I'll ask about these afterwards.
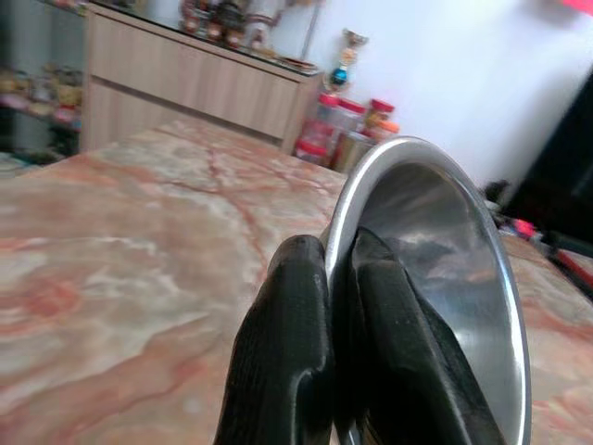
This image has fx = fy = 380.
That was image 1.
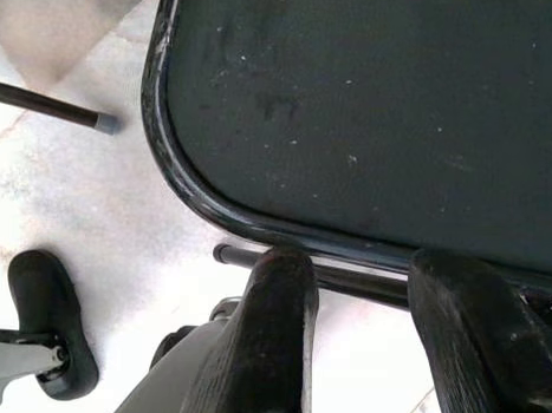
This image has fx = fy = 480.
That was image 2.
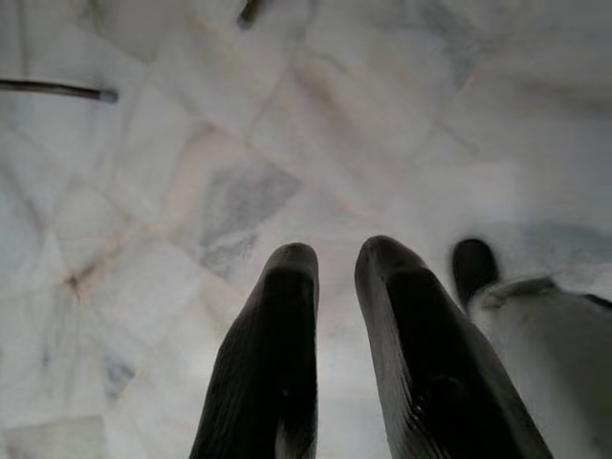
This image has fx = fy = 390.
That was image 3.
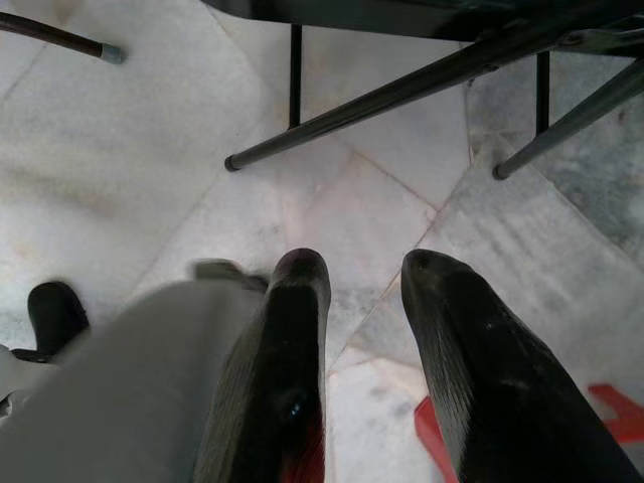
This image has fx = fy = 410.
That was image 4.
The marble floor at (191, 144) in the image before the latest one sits 79.9 centimeters from the camera.
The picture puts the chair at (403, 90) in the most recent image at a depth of 33.5 centimeters.
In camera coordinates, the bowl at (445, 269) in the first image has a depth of 17.2 centimeters.
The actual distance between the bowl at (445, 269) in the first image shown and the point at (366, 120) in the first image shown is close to 134.6 centimeters.
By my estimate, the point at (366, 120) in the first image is 143.9 centimeters from the camera.
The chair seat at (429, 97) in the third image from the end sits 20.9 centimeters from the camera.
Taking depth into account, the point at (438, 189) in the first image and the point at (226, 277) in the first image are 28.9 centimeters apart.
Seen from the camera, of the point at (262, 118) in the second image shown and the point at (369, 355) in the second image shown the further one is the point at (369, 355) in the second image shown.
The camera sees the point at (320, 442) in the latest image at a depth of 6.4 centimeters.
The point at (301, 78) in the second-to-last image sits 70.9 centimeters from the camera.
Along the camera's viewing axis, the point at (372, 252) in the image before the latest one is 8.8 centimeters out.
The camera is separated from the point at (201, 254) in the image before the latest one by 79.3 centimeters.
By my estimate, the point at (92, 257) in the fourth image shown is 62.2 centimeters from the camera.
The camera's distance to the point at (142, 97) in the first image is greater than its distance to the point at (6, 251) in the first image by 67.5 centimeters.
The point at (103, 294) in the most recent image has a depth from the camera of 62.3 centimeters.
